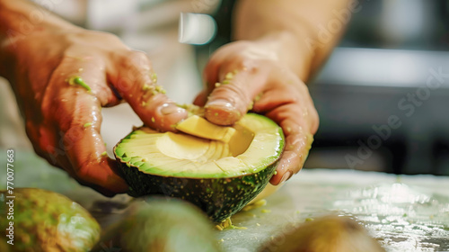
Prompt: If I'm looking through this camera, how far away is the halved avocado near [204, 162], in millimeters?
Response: 447 mm.

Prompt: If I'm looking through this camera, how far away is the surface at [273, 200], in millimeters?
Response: 534 mm.

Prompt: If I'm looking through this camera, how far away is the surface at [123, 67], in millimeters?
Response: 487 mm.

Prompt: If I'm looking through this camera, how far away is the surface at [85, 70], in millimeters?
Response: 478 mm.

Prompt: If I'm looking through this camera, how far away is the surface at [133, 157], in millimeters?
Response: 429 mm.

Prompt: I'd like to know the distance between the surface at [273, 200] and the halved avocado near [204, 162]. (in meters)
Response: 0.106 m.

